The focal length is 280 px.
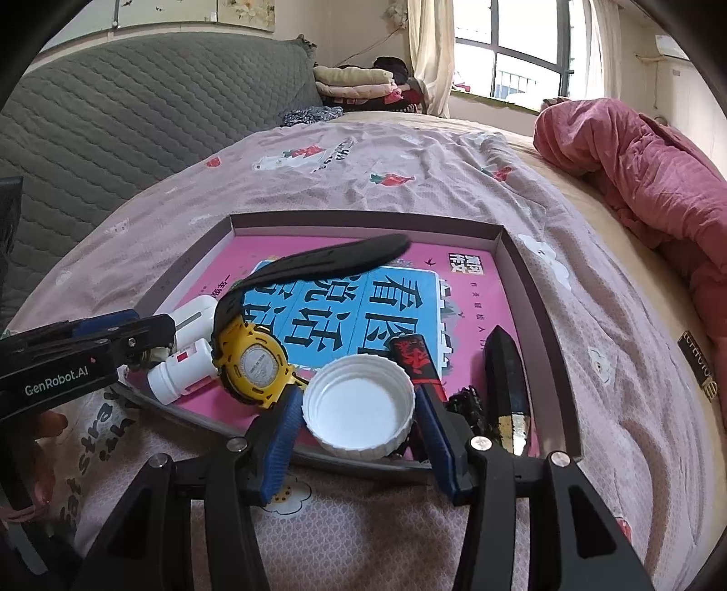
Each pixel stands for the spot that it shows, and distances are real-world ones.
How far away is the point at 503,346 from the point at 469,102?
290.8cm

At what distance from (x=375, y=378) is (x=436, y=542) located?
92 millimetres

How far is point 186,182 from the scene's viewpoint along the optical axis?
47.2 centimetres

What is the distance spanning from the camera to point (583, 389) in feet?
0.466

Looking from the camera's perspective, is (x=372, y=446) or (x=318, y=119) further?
(x=318, y=119)

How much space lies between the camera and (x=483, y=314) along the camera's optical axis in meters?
0.197

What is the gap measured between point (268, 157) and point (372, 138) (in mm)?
263

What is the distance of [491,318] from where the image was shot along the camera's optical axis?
194mm

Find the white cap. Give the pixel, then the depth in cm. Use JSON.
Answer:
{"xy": [359, 407], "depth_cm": 11.4}

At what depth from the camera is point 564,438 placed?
10.5 cm

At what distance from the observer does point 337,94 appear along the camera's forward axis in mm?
1356

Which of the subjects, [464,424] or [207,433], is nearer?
[464,424]

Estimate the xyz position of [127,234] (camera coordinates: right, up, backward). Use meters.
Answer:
(-0.393, 0.140, -0.330)

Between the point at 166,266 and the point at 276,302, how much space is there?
0.174m

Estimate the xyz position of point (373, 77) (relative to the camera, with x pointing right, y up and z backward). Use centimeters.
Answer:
(7.6, 150.2, -126.2)

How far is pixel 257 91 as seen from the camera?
85.0cm

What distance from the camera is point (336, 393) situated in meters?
0.120
